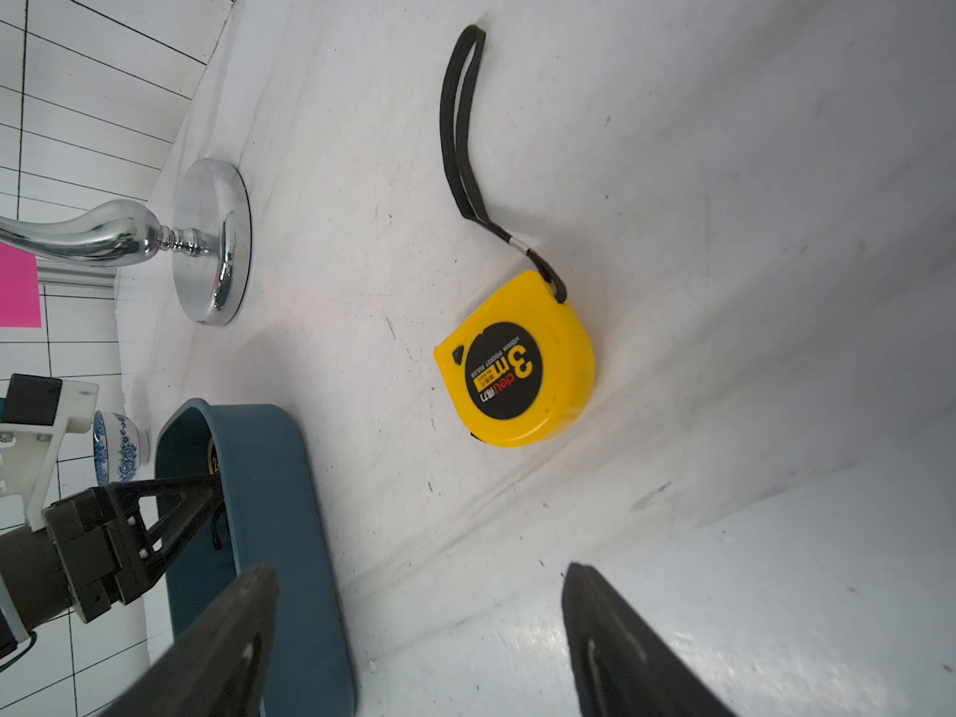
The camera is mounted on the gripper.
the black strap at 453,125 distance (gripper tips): 183 mm
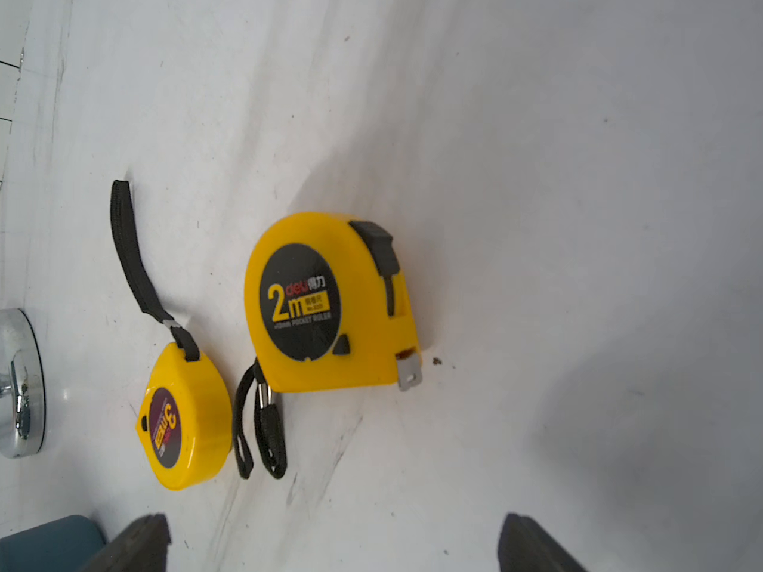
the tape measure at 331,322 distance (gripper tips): 53 mm
